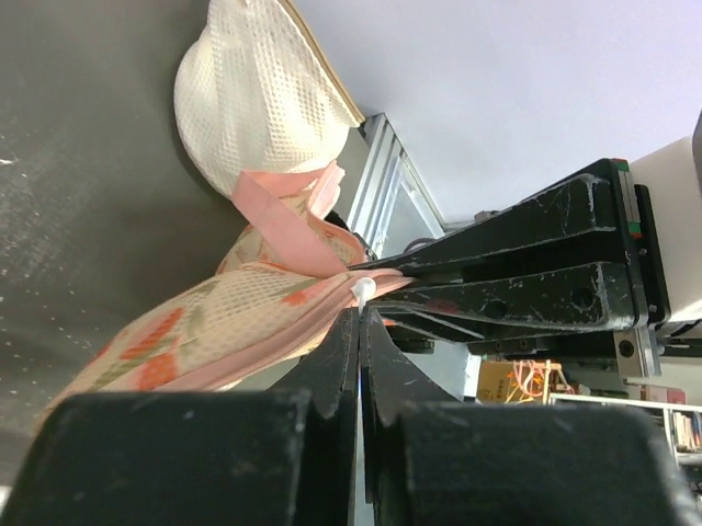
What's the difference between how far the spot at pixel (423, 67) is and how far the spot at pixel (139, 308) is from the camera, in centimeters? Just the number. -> 24.8
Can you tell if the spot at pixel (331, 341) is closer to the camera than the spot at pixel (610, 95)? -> Yes
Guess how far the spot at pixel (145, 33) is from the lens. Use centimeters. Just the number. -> 33.3
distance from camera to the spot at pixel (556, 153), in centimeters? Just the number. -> 64.6
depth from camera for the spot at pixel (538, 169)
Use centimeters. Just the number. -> 68.4
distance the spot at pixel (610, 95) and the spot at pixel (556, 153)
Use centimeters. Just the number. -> 11.9
